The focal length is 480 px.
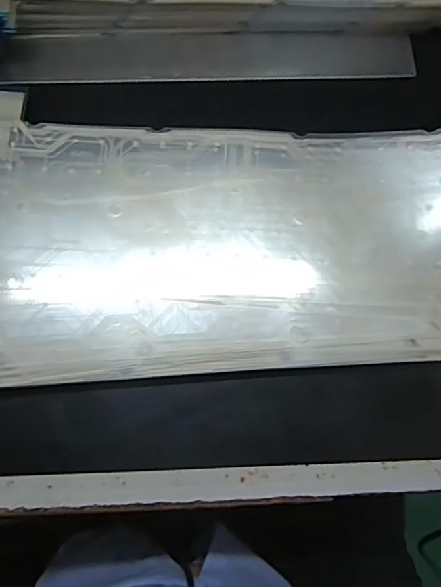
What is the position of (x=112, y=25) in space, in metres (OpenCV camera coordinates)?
(-0.089, -0.216, 0.368)

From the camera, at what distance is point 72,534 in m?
0.50

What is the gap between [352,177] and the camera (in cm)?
34.4

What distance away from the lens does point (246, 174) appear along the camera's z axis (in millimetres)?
334

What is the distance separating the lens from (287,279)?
325 millimetres

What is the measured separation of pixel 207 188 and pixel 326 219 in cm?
8.4

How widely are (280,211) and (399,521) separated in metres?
0.42

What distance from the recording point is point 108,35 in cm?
37.1

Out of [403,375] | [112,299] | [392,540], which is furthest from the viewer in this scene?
[392,540]

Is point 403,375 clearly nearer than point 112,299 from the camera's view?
No

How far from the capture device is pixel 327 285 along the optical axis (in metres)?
0.33

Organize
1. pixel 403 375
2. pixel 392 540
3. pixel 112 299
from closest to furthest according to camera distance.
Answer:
pixel 112 299 → pixel 403 375 → pixel 392 540

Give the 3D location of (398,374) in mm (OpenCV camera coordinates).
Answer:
(114, 52, 341)

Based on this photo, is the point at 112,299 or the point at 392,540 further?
the point at 392,540

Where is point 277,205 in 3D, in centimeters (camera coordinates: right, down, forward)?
(3.5, -6.2, 33.5)

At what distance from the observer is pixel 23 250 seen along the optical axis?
30.7 centimetres

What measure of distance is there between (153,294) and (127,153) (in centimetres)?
10.3

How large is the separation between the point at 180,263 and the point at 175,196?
0.153 feet

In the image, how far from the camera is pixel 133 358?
1.000 feet

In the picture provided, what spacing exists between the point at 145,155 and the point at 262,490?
234 millimetres

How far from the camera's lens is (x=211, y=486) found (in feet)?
1.03

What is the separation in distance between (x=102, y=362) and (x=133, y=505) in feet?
0.30
